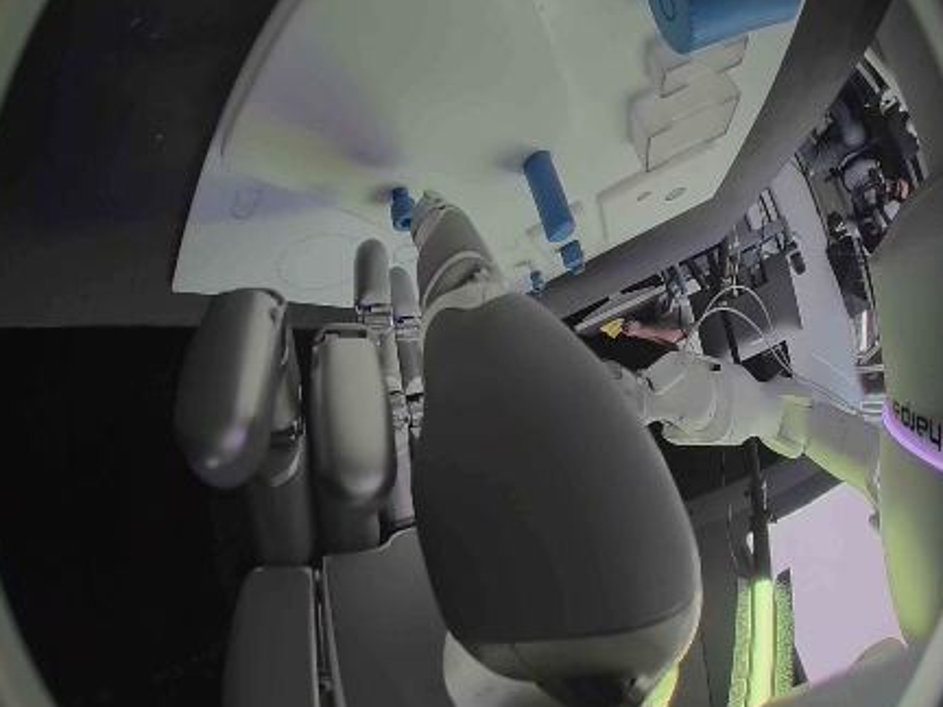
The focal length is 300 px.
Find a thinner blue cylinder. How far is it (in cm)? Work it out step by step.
Position in the image: (540, 171)
Edges: (535, 155), (563, 238)
Size in the image = sqrt((563 - 535)^2 + (238 - 155)^2) = 88 px
Physical size ≈ 4.1 cm
Distance from the camera = focal length * physical size / size in the image = 300 * 4.1 / 88 = 14.0 cm
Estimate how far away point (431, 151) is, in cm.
13.0
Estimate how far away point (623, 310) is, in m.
1.86
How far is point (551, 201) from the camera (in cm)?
13.5
